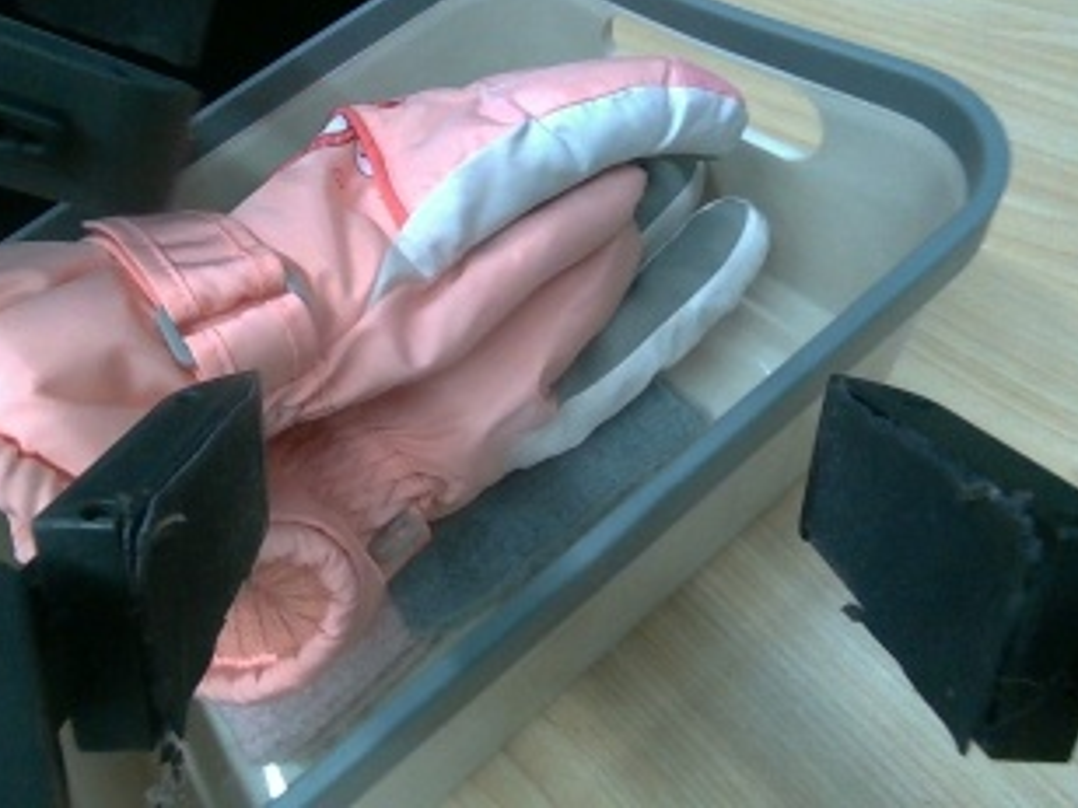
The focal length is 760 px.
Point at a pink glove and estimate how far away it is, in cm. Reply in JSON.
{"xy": [316, 288], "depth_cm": 14.6}
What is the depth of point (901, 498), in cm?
7.9
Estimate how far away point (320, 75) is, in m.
0.255
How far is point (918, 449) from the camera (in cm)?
7.6
